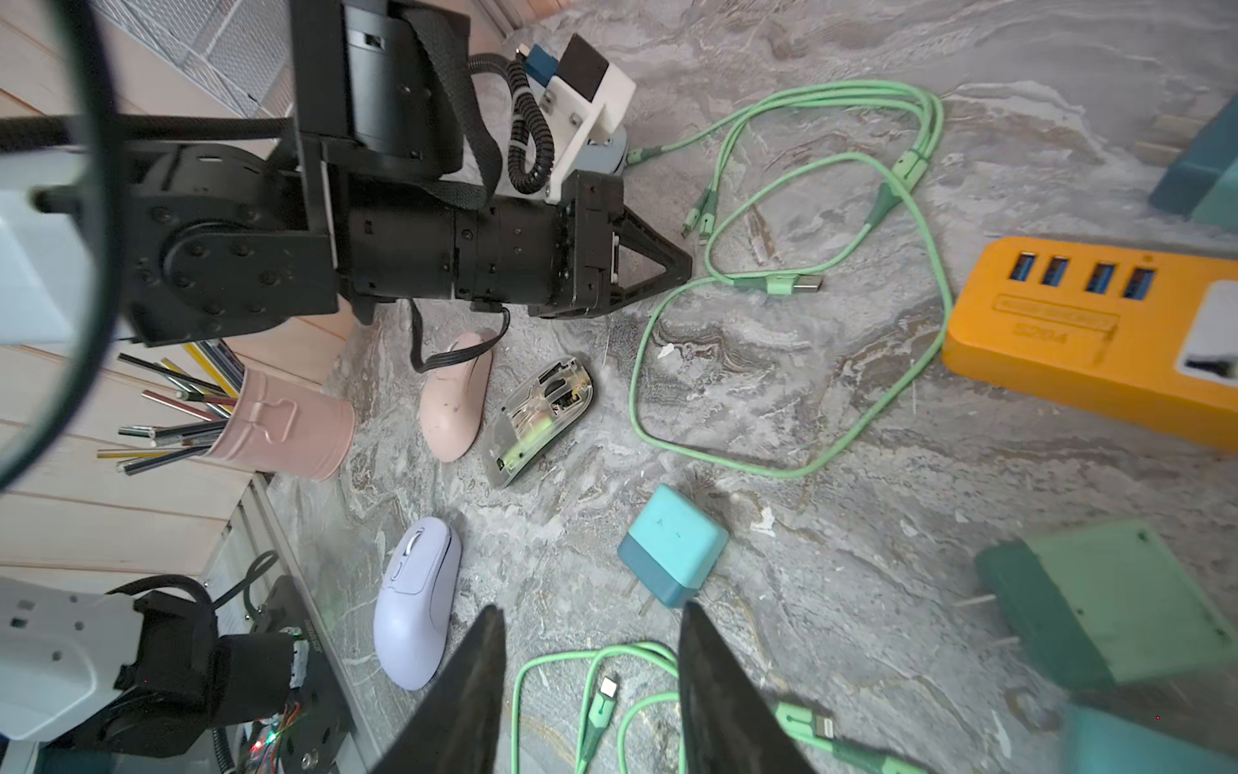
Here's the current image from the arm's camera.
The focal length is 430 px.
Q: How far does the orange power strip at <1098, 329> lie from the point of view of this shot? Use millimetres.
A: Roughly 159 mm
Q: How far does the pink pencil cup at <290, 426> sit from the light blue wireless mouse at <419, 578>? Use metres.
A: Roughly 0.251 m
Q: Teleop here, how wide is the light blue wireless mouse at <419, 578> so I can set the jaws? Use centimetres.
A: Roughly 5.3 cm
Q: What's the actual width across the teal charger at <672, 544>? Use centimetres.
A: Roughly 4.4 cm
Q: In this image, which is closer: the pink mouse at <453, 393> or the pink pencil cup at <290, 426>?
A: The pink mouse
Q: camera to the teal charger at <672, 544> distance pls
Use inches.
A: Roughly 8.8 in
